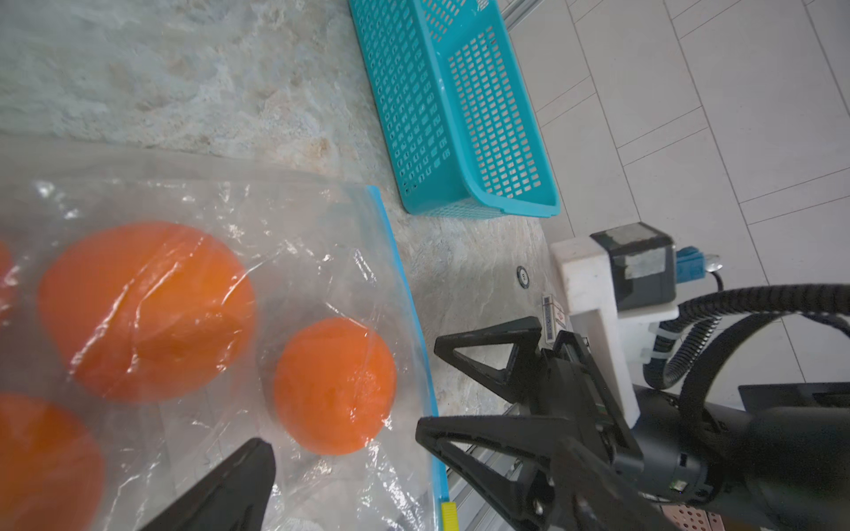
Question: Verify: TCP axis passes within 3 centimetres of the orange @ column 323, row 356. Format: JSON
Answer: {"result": false}

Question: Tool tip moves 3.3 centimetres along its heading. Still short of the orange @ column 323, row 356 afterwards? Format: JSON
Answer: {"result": true}

